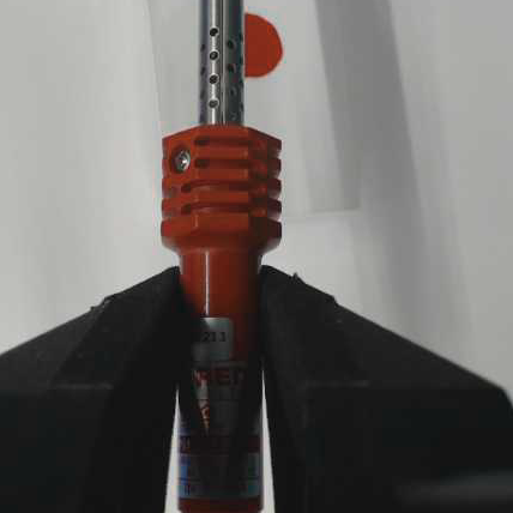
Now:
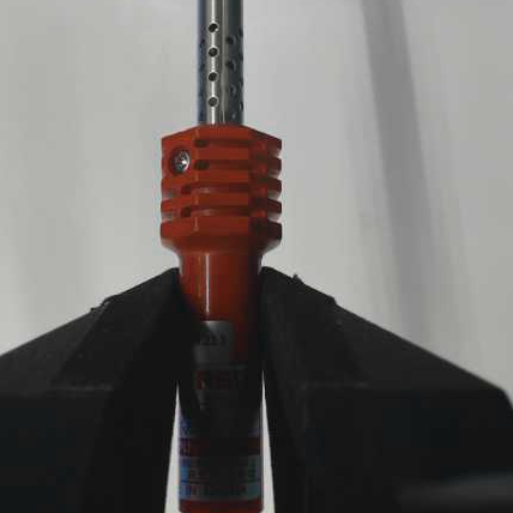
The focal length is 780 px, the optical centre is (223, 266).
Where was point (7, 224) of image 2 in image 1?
hidden
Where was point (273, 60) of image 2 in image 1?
hidden
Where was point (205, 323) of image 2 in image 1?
moved
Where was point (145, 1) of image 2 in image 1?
hidden
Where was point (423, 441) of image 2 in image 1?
on the gripper
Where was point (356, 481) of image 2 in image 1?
on the gripper
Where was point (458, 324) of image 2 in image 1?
out of view
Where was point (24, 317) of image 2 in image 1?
out of view
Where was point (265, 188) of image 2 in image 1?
on the gripper
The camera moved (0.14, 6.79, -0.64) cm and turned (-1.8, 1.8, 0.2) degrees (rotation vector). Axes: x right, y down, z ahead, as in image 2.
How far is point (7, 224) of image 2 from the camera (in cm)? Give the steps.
Same point in image 1: hidden, so can't triangulate
Depth by eye ≈ 24.2 cm
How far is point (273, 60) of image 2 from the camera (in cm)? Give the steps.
Same point in image 1: hidden, so can't triangulate
Depth by eye ≈ 24.8 cm
